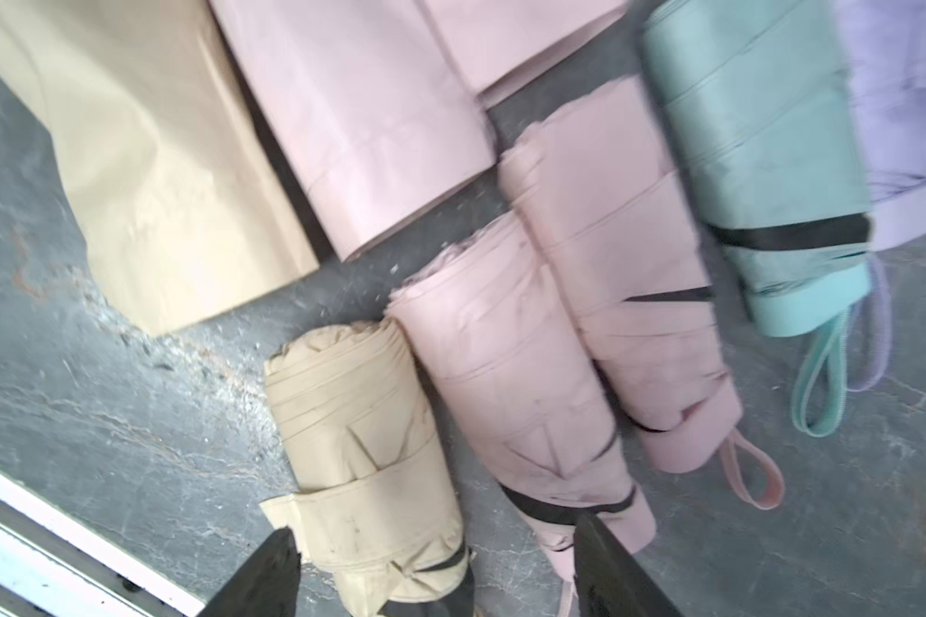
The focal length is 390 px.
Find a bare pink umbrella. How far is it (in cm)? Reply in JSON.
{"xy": [591, 184], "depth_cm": 14.6}
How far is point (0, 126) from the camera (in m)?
0.148
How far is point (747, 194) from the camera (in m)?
0.175
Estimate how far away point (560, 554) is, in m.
0.179
